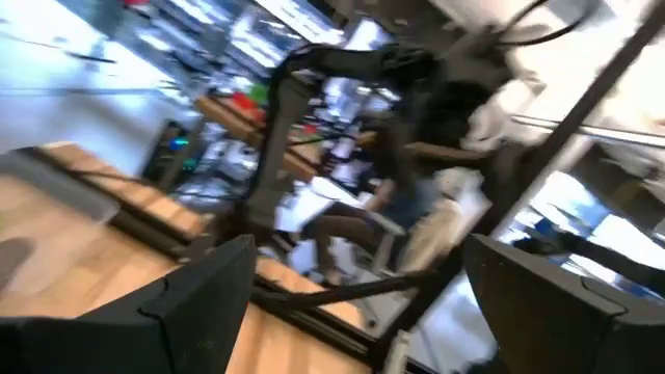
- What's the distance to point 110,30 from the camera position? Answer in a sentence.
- Measured from the camera, point 110,30 is 397 centimetres away.
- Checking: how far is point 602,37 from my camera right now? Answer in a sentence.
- Along the camera's viewing axis, point 602,37 is 253 centimetres out.
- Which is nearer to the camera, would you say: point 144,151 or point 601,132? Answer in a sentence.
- Of point 144,151 and point 601,132, the lower depth value goes to point 144,151.
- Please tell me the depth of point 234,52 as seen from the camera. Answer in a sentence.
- From where the picture was taken, point 234,52 is about 413 centimetres away.
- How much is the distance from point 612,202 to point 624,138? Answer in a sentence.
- A string stretched from point 612,202 to point 624,138 would measure 129 centimetres.
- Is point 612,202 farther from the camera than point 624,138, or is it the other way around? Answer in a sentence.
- Of the pair point 612,202 and point 624,138, the one farther out is point 612,202.
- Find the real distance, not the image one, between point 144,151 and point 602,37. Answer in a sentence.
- As the crow flies, point 144,151 to point 602,37 is 368 centimetres.
